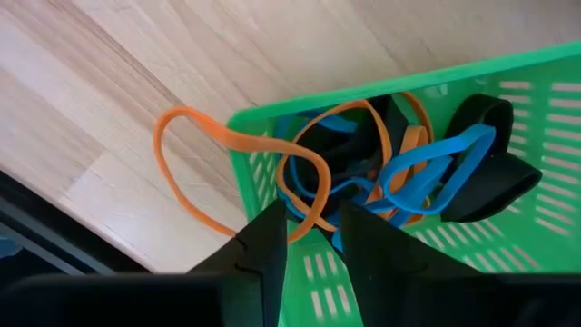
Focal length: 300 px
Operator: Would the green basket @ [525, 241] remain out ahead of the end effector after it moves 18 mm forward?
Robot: Yes.
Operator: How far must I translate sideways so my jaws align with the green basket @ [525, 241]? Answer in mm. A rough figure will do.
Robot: right 118
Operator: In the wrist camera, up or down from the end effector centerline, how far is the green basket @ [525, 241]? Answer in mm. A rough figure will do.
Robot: down 40
